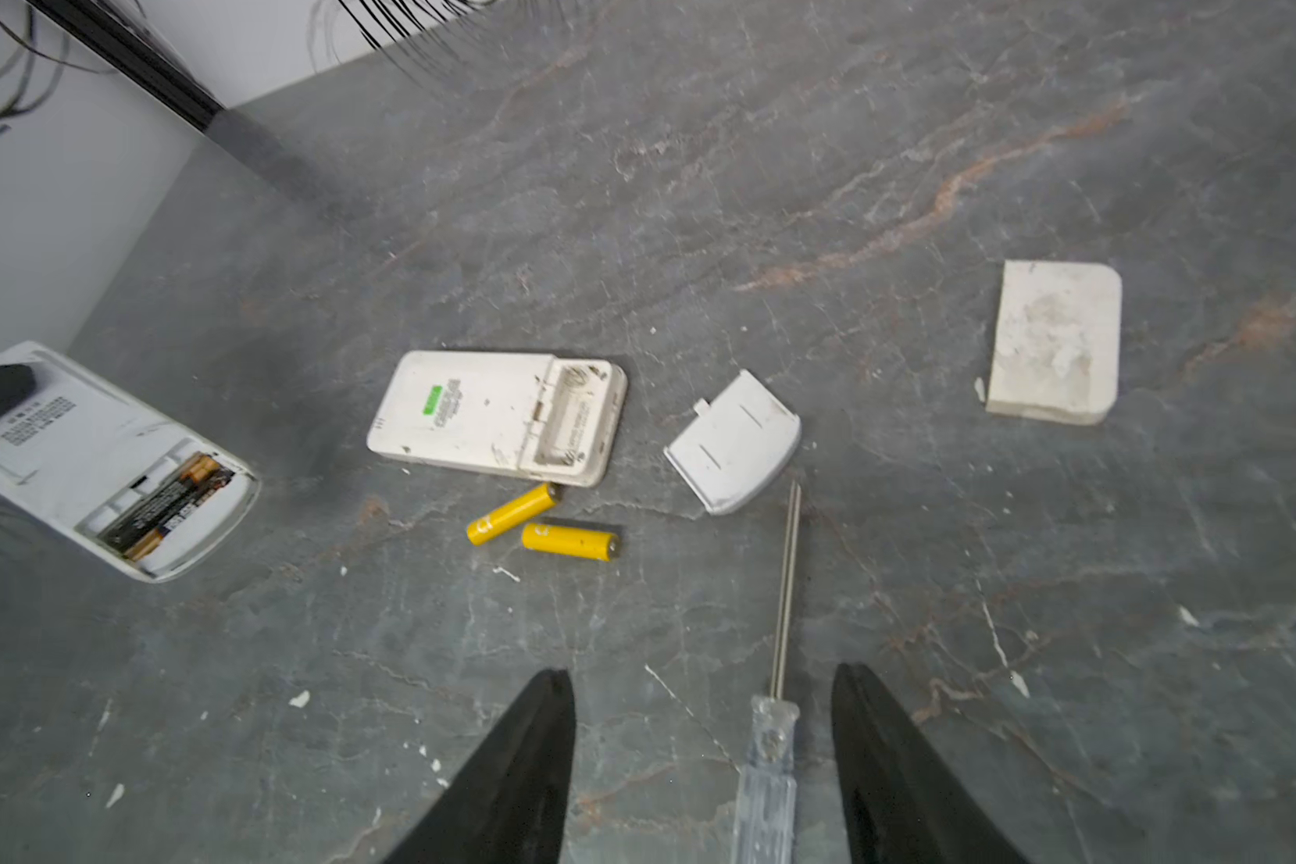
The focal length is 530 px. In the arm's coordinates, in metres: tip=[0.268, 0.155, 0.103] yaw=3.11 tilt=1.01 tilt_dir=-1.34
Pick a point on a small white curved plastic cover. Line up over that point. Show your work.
Small white curved plastic cover: at (729, 451)
Spot straight below the gripper: (806, 689)
Gap right in the image ~ -0.023 m
Gap up in the image ~ 0.080 m
Image right, in the arm's axes = (cos(yaw), sin(yaw)) = (cos(3.11), sin(3.11)) = (-1.000, 0.032)
Image up, in the arm's axes = (-sin(yaw), cos(yaw)) = (-0.032, -1.000)
Move = gap right * image right + gap up * image up = -0.023 * (-1.000, 0.032) + 0.080 * (-0.032, -1.000) = (0.020, -0.081) m
New position = tip + move = (0.268, 0.155) + (0.020, -0.081) = (0.288, 0.074) m
Length of the move = sqrt(0.020**2 + (-0.081)**2) = 0.083 m
Lined up to begin with (within 0.02 m)? 0.083 >= 0.02, so no
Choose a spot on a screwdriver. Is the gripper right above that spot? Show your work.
Screwdriver: at (765, 780)
Spot straight below the gripper: (806, 689)
Gap right in the image ~ -0.015 m
Gap up in the image ~ -0.023 m
Image right, in the arm's axes = (cos(yaw), sin(yaw)) = (cos(3.11), sin(3.11)) = (-1.000, 0.032)
Image up, in the arm's axes = (-sin(yaw), cos(yaw)) = (-0.032, -1.000)
Move = gap right * image right + gap up * image up = -0.015 * (-1.000, 0.032) + (-0.023) * (-0.032, -1.000) = (0.016, 0.023) m
New position = tip + move = (0.268, 0.155) + (0.016, 0.023) = (0.284, 0.178) m
Length of the move = sqrt(0.016**2 + 0.023**2) = 0.028 m
Lined up (within 0.02 m)? 0.028 >= 0.02, so no
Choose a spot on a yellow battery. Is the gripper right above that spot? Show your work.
Yellow battery: at (541, 498)
Spot straight below the gripper: (806, 689)
Gap right in the image ~ -0.106 m
Gap up in the image ~ 0.071 m
Image right, in the arm's axes = (cos(yaw), sin(yaw)) = (cos(3.11), sin(3.11)) = (-1.000, 0.032)
Image up, in the arm's axes = (-sin(yaw), cos(yaw)) = (-0.032, -1.000)
Move = gap right * image right + gap up * image up = -0.106 * (-1.000, 0.032) + 0.071 * (-0.032, -1.000) = (0.104, -0.074) m
New position = tip + move = (0.268, 0.155) + (0.104, -0.074) = (0.372, 0.081) m
Length of the move = sqrt(0.104**2 + (-0.074)**2) = 0.128 m
Lined up (within 0.02 m)? 0.128 >= 0.02, so no
